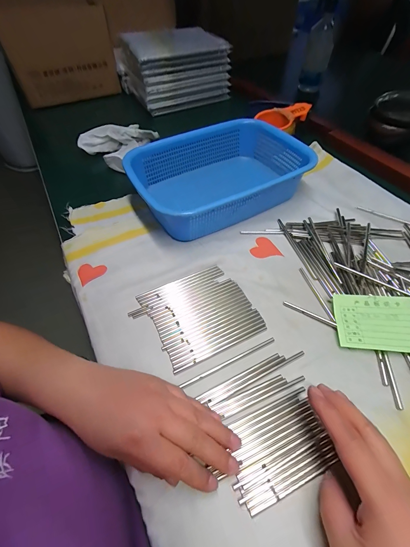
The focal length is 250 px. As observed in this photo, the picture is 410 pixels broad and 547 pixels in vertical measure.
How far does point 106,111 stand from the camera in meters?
0.851

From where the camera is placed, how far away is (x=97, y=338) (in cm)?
30.0

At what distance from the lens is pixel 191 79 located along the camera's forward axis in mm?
655

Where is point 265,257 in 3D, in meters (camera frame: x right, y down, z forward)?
(0.090, -0.024, 0.370)

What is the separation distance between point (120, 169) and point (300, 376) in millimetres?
504

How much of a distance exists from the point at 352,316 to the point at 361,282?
6.0 centimetres

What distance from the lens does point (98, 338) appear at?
300mm

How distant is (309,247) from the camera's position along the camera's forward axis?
376 millimetres

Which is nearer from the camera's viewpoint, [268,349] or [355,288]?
[268,349]

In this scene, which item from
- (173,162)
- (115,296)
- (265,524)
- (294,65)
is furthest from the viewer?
(294,65)

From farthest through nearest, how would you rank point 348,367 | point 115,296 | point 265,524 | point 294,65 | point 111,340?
point 294,65, point 115,296, point 111,340, point 348,367, point 265,524

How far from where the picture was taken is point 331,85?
1.439 m

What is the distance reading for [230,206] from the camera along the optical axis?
1.183 feet

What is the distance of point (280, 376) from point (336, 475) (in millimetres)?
88

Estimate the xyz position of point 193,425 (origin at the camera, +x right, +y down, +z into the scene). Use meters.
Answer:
(-0.010, 0.127, 0.208)

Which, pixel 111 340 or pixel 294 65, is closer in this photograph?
pixel 111 340

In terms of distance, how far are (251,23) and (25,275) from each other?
1.665m

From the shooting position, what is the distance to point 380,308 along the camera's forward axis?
0.296m

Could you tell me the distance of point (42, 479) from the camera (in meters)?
0.186

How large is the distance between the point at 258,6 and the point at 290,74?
24.8 cm

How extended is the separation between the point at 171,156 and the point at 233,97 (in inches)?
16.16

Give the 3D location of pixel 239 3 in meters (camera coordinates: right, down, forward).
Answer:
(0.115, -0.914, 0.838)

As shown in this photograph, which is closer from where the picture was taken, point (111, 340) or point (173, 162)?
point (111, 340)
